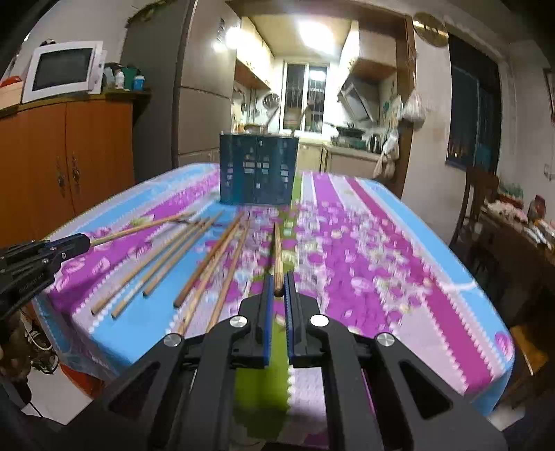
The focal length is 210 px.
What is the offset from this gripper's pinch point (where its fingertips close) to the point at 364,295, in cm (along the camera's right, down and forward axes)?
(9.1, 3.5, 8.0)

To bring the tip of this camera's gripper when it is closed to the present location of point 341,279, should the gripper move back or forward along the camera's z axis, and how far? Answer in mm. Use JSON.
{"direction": "forward", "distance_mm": 105}

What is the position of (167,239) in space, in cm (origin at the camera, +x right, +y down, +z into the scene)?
(-16.3, 1.5, 28.1)

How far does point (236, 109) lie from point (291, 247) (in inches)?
123.17

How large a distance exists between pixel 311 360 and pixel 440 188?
187.3 centimetres

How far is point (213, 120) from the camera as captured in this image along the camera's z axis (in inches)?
44.01

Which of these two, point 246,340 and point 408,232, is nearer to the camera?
point 246,340

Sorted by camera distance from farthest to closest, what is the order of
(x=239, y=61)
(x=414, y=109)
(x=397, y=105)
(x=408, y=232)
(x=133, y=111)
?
(x=239, y=61) > (x=397, y=105) > (x=414, y=109) > (x=133, y=111) > (x=408, y=232)

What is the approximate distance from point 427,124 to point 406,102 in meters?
0.228

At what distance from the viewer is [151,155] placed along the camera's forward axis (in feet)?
3.089

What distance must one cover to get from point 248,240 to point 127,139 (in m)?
0.995

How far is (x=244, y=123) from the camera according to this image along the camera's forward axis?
10.365ft

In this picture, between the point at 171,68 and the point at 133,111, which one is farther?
the point at 133,111

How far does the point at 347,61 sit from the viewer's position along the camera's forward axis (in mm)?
1772

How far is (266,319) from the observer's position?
0.267ft

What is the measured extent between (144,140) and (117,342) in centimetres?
114.7

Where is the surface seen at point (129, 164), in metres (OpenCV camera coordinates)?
(-0.769, -0.333, 0.864)

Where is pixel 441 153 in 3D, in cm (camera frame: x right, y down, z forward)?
(128.5, -59.7, 123.9)

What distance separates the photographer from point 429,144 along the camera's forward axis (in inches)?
48.47

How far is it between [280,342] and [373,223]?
31.4 centimetres

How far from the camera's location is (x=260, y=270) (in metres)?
0.240

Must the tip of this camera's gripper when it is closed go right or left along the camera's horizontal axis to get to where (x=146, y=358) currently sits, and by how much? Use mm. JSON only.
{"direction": "left", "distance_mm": 44}

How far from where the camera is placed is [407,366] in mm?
49

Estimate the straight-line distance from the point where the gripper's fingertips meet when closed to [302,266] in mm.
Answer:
127

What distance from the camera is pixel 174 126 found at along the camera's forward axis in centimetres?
86.3

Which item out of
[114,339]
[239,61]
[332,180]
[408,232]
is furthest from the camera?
[239,61]
